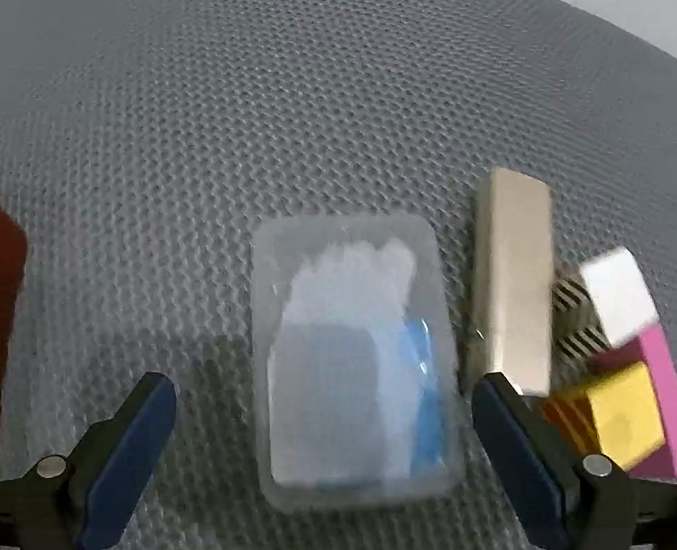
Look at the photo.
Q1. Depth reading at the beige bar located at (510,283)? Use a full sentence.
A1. The distance between the lens and the beige bar located at (510,283) is 119 mm.

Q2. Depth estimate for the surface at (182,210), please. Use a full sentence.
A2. The camera sees the surface at (182,210) at a depth of 135 mm.

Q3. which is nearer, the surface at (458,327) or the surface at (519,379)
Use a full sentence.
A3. Between the surface at (458,327) and the surface at (519,379), the one more in the foreground is the surface at (519,379).

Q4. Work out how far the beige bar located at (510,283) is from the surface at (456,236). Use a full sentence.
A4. The 3D distance between the beige bar located at (510,283) and the surface at (456,236) comes to 28 mm.

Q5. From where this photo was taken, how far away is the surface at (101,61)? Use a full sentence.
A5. The surface at (101,61) appears at a camera distance of 157 mm.

